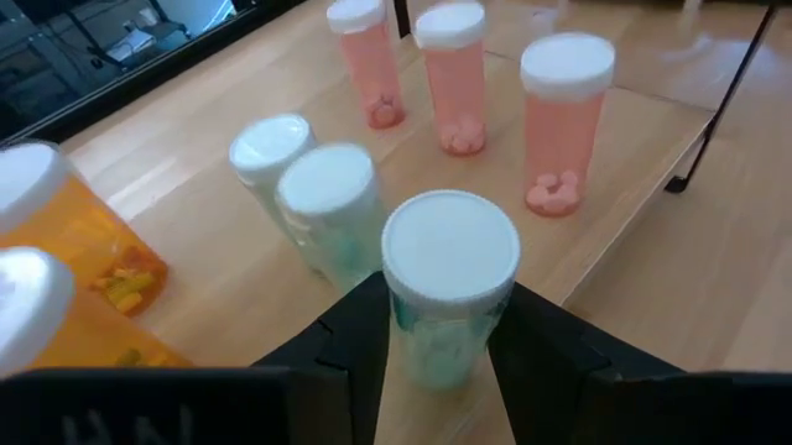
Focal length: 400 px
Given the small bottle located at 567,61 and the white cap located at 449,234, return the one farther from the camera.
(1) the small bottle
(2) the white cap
(1) the small bottle
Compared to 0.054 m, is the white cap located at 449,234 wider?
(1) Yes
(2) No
(2) No
